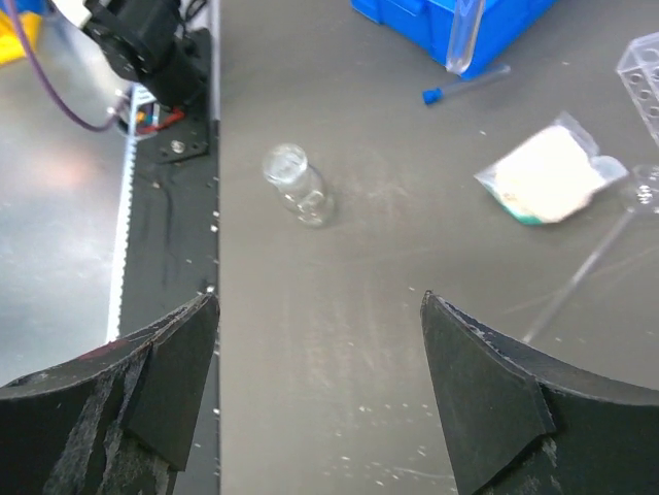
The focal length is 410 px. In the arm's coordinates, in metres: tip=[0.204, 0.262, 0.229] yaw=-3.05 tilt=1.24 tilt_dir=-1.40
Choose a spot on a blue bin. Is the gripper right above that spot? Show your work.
Blue bin: at (424, 21)
Spot straight below the gripper: (382, 360)
Gap right in the image: about 0.063 m
Gap up in the image: about 0.316 m
Image right, in the arm's axes = (cos(yaw), sin(yaw)) = (cos(-3.05), sin(-3.05)) = (-0.996, -0.091)
Image up, in the arm's axes = (-sin(yaw), cos(yaw)) = (0.091, -0.996)
Move = gap right * image right + gap up * image up = 0.063 * (-0.996, -0.091) + 0.316 * (0.091, -0.996) = (-0.034, -0.320) m
Goal = tip + move = (0.204, 0.262) + (-0.034, -0.320) = (0.170, -0.058) m
Length of the move = sqrt((-0.034)^2 + (-0.320)^2) = 0.322 m
Lined up (within 0.02 m)? 0.322 >= 0.02, so no
